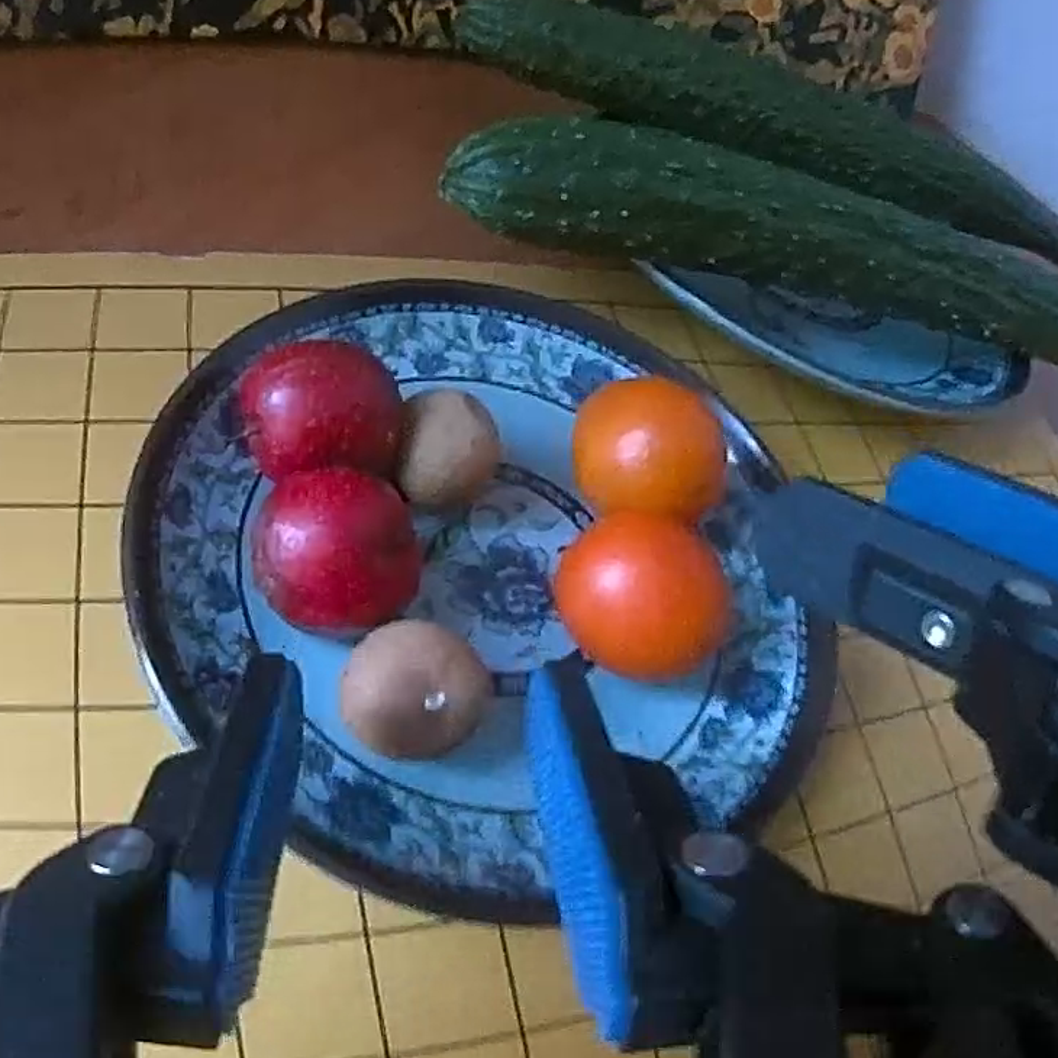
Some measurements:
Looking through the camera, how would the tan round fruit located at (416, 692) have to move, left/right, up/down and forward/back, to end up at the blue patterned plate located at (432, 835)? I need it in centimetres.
Right 0.3 centimetres, down 2.7 centimetres, forward 0.3 centimetres.
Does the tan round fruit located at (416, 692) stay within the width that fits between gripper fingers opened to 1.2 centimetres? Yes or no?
No.
